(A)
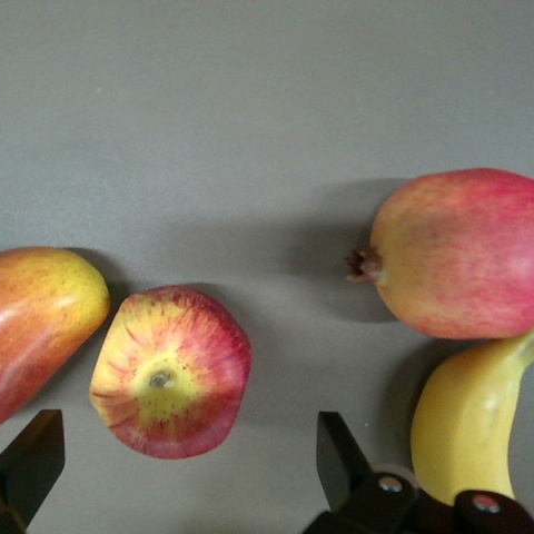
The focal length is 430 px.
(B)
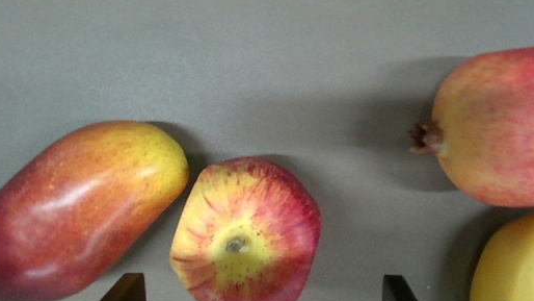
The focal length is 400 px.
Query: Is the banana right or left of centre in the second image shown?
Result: right
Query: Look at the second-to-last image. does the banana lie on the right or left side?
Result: right
